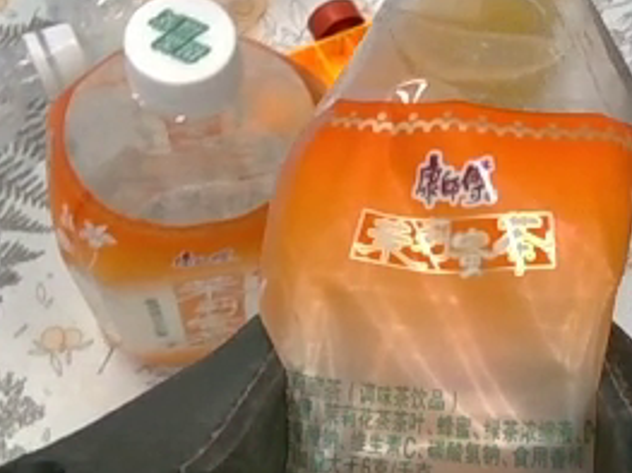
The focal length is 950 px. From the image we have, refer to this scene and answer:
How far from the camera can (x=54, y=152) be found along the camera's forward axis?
0.30 m

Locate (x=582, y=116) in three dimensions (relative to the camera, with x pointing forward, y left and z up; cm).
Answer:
(11.2, -3.3, 1.5)

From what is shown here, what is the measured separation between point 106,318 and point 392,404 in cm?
25.8

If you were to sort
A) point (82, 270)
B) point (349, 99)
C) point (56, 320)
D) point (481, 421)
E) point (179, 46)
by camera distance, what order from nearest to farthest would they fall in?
point (481, 421) → point (349, 99) → point (179, 46) → point (82, 270) → point (56, 320)

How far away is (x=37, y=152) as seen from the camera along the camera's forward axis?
0.46 metres

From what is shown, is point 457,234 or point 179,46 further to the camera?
point 179,46

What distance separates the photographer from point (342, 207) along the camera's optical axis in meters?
0.11

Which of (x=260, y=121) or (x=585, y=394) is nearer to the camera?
(x=585, y=394)

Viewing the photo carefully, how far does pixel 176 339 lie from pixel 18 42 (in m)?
0.17

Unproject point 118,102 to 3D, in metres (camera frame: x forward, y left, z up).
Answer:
(0.289, 0.058, 0.040)

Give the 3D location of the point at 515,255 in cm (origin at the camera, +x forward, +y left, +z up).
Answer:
(10.4, -2.2, -0.2)

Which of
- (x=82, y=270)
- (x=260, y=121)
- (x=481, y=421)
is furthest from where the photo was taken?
(x=82, y=270)

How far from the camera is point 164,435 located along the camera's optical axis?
0.09m

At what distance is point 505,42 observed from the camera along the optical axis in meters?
0.12

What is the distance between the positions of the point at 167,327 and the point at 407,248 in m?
0.25

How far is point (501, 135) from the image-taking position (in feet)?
0.36

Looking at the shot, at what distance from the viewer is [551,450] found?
0.10 meters

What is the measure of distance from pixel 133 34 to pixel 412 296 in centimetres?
16.9

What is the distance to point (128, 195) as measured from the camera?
28.7 centimetres

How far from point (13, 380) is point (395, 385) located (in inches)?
13.62

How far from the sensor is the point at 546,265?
103 mm

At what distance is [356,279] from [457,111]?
0.02 metres

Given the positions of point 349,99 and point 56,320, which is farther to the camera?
point 56,320
